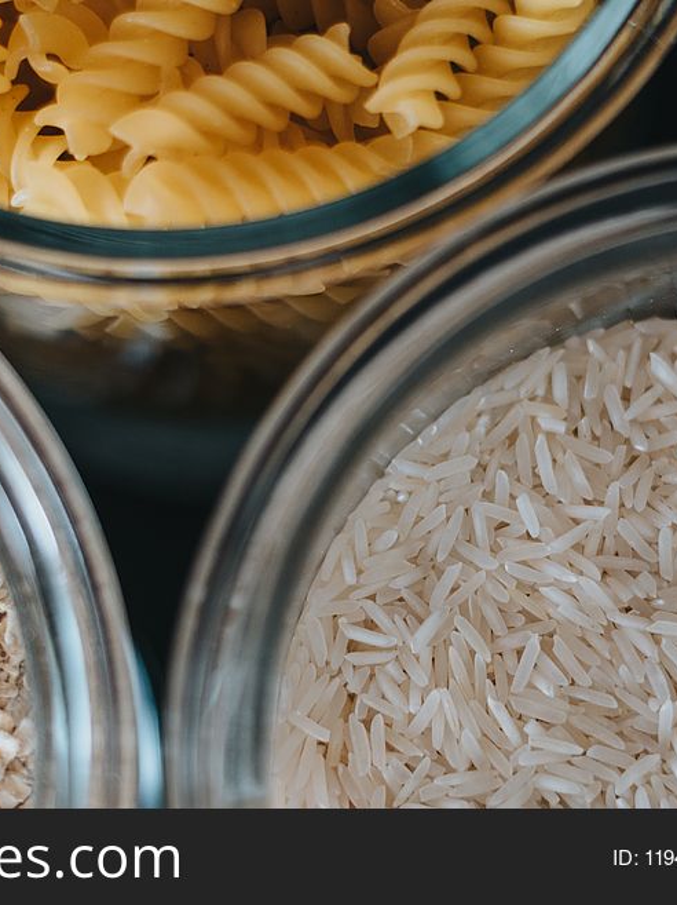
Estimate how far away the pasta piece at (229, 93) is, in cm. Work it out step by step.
Opposite edges: (127, 158), (361, 61)
Actual span ≈ 2.9 cm
Span in pixels = sqrt((361 - 127)^2 + (158 - 61)^2) = 253 px
Focal length ≈ 2350 px
Depth = focal length * actual span / span in pixels = 2350 * 2.9 / 253 = 26.9 cm
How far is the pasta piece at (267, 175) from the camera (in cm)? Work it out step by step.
Opposite edges: (127, 184), (434, 153)
Actual span ≈ 3.5 cm
Span in pixels = sqrt((434 - 127)^2 + (184 - 153)^2) = 309 px
Depth = focal length * actual span / span in pixels = 2350 * 3.5 / 309 = 26.6 cm
